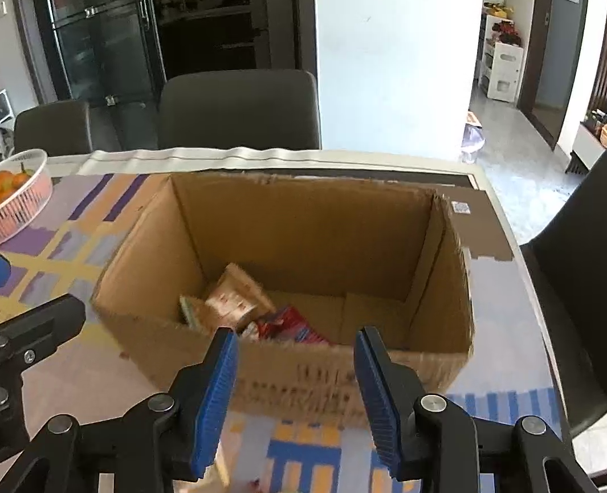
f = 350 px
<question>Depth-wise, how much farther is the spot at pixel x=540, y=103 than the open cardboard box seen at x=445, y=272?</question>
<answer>236cm</answer>
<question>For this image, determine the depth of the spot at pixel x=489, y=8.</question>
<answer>265cm</answer>
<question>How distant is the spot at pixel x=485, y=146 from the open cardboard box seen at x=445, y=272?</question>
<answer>241cm</answer>
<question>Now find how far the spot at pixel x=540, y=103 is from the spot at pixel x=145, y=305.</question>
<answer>364cm</answer>
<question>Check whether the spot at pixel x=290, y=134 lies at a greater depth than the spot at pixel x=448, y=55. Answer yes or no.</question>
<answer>no</answer>
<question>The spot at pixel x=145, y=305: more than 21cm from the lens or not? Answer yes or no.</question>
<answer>yes</answer>
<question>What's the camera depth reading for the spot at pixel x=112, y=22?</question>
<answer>125cm</answer>
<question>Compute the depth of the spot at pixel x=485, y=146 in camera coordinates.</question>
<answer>220cm</answer>
